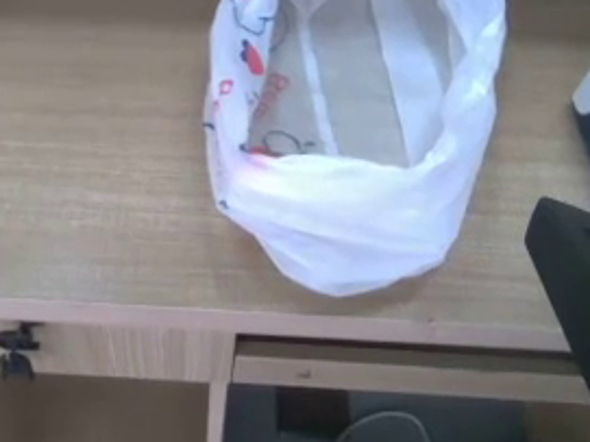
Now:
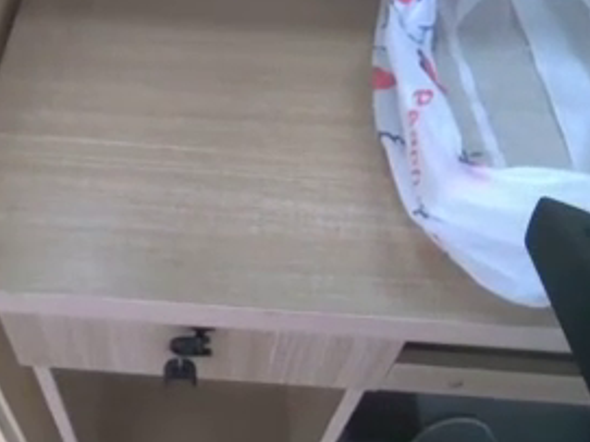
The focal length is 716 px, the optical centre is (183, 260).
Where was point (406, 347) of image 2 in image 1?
[237, 339]
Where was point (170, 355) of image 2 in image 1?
[0, 350]
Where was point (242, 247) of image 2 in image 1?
[61, 240]
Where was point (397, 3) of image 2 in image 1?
out of view
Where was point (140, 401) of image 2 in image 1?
[61, 399]
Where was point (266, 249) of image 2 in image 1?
[84, 242]
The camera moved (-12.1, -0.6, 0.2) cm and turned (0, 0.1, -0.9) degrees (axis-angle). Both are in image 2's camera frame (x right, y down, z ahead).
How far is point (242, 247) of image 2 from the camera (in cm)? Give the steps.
Match in image 1: (61, 240)
Lens distortion: small
With the camera's turn undone = (61, 240) rotated by (0, -0.1, 0.9) degrees = (60, 238)
Disparity in x = 60 − 242 = -182 px
Pixels from centre = 60 − 183 = -123 px
Depth = (focal length × move right − pixels from centre × move ahead) ÷ disparity = (716 × (-12.1) − (-123) × 0.2) ÷ (-182) = (-8663.6 − (-24.6)) ÷ (-182) = -8639 ÷ (-182) = 47.5 cm
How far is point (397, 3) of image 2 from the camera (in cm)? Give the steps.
Match in image 1: out of view, so can't triangulate
Depth ≈ 54.2 cm
